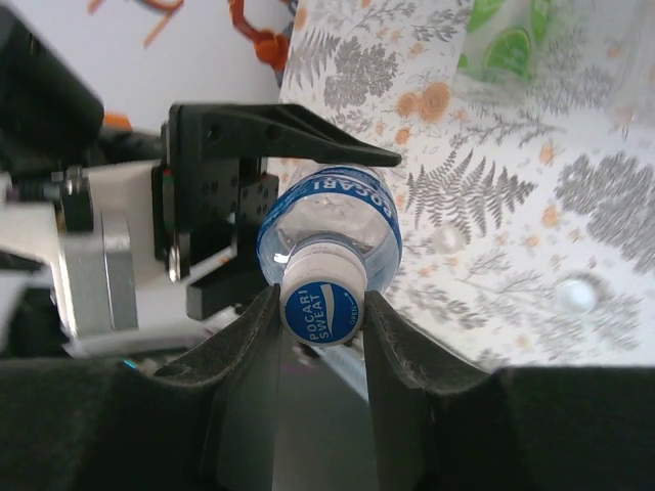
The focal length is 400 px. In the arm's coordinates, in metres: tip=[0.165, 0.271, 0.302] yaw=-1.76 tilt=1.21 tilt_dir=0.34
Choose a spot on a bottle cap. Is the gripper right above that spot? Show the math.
Bottle cap: at (319, 314)
Where the gripper would land: (610, 285)
Error right in the picture ~ 0.029 m, ignoring height (the point only appears left of the landing spot because of the viewpoint)
Error up in the picture ~ -0.004 m
Picture right, in the arm's axes = (cos(yaw), sin(yaw)) = (cos(-1.76), sin(-1.76)) = (-0.188, -0.982)
Picture up, in the arm's axes = (-sin(yaw), cos(yaw)) = (0.982, -0.188)
Move = error right * picture right + error up * picture up = 0.029 * (-0.188, -0.982) + (-0.004) * (0.982, -0.188) = (-0.009, -0.028) m
Target = tip + move = (0.165, 0.271) + (-0.009, -0.028) = (0.156, 0.243) m
Length of the move = sqrt((-0.009)**2 + (-0.028)**2) = 0.029 m
Lined up (within 0.02 m)? 0.029 >= 0.02, so no
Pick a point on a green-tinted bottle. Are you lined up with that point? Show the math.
Green-tinted bottle: at (509, 42)
Where the gripper would land: (610, 285)
Error right in the picture ~ -0.049 m
Error up in the picture ~ 0.208 m
Picture right, in the arm's axes = (cos(yaw), sin(yaw)) = (cos(-1.76), sin(-1.76)) = (-0.188, -0.982)
Picture up, in the arm's axes = (-sin(yaw), cos(yaw)) = (0.982, -0.188)
Move = error right * picture right + error up * picture up = -0.049 * (-0.188, -0.982) + 0.208 * (0.982, -0.188) = (0.213, 0.009) m
Target = tip + move = (0.165, 0.271) + (0.213, 0.009) = (0.378, 0.280) m
Length of the move = sqrt(0.213**2 + 0.009**2) = 0.213 m
Lined up (within 0.02 m)? 0.213 >= 0.02, so no
